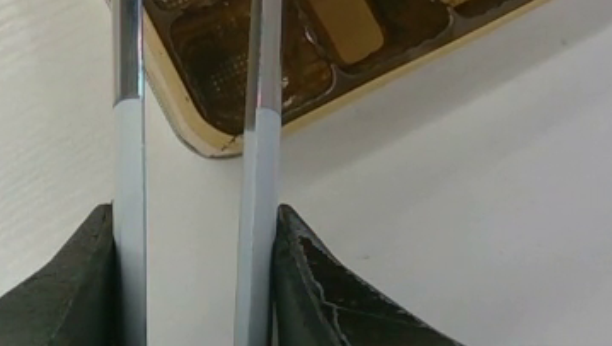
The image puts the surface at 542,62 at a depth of 30.8 centimeters.
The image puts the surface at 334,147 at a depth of 28.5 centimeters.
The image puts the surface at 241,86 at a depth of 26.1 centimeters.
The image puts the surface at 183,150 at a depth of 27.0 centimeters.
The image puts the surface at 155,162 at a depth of 26.7 centimeters.
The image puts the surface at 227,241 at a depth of 27.3 centimeters.
